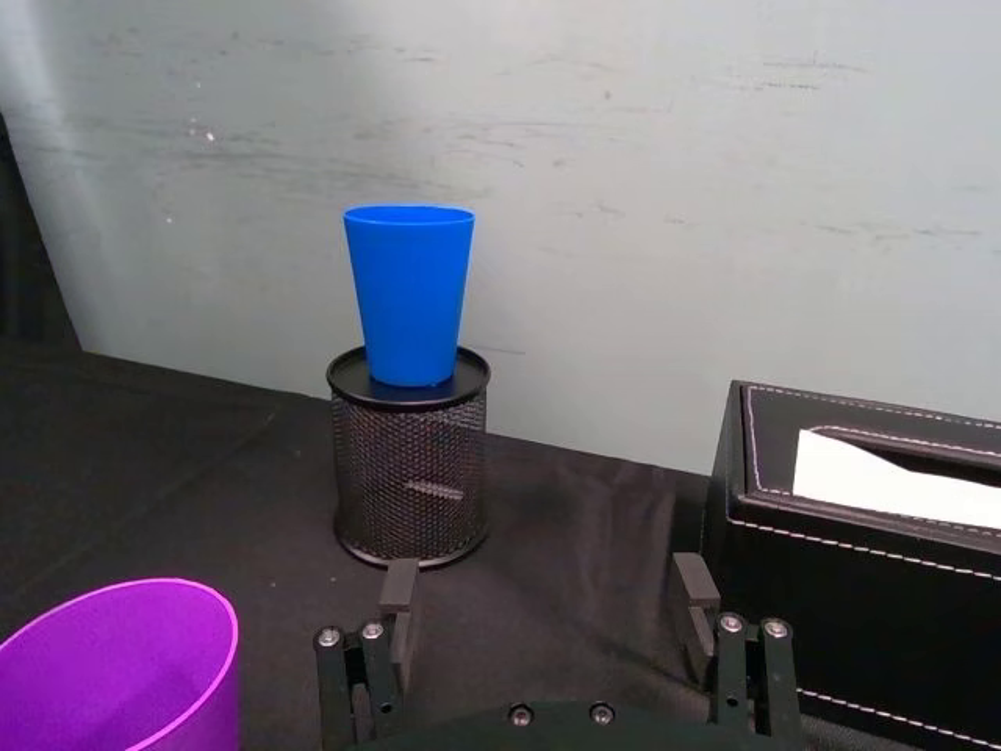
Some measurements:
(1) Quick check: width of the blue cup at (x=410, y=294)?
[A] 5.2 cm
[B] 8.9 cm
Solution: A
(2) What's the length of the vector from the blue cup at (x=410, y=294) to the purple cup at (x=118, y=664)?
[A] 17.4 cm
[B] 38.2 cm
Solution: A
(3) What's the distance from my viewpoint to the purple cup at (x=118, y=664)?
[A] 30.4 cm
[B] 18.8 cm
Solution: B
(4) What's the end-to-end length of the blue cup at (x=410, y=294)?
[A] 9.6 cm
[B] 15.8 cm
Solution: A
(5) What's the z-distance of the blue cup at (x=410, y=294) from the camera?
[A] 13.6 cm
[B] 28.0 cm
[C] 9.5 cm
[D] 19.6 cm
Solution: B
